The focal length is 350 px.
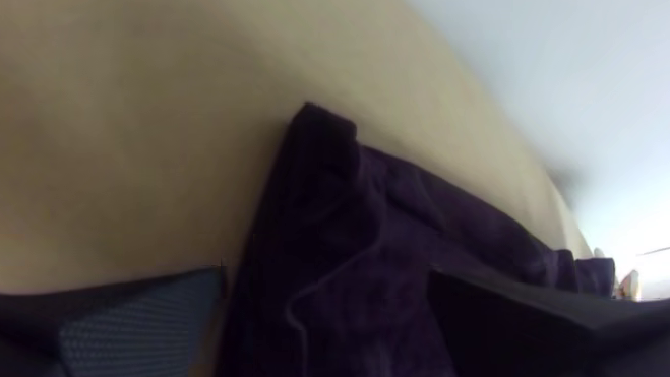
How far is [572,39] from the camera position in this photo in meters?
0.361

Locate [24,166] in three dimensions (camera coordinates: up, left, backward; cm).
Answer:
(0.8, 10.4, -8.3)

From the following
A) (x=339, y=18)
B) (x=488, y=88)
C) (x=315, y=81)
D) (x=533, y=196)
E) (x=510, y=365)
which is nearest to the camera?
(x=510, y=365)

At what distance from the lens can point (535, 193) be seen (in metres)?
0.380

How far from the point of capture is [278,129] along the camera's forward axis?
156 mm

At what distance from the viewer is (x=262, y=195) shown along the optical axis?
14.2 cm

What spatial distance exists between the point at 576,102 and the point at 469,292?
53.7 centimetres

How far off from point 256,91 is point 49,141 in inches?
3.65

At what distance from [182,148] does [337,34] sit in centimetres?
12.3

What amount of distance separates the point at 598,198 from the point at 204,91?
33.82 inches

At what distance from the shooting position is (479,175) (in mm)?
278

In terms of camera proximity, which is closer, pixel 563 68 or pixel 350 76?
pixel 350 76

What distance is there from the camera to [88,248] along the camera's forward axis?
0.310 feet

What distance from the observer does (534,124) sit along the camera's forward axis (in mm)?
529

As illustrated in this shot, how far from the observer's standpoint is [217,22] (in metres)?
0.146

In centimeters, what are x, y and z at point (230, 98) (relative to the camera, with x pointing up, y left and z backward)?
(3.9, 4.5, -14.3)

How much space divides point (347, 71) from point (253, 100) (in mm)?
69

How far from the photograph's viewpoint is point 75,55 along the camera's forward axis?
10.0cm

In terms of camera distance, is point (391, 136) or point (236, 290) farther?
point (391, 136)

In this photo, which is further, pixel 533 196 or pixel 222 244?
pixel 533 196

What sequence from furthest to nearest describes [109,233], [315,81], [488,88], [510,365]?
1. [488,88]
2. [315,81]
3. [109,233]
4. [510,365]

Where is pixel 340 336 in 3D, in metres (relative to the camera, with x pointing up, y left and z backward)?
(-0.060, -0.002, -0.133)

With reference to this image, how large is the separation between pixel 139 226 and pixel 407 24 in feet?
0.809
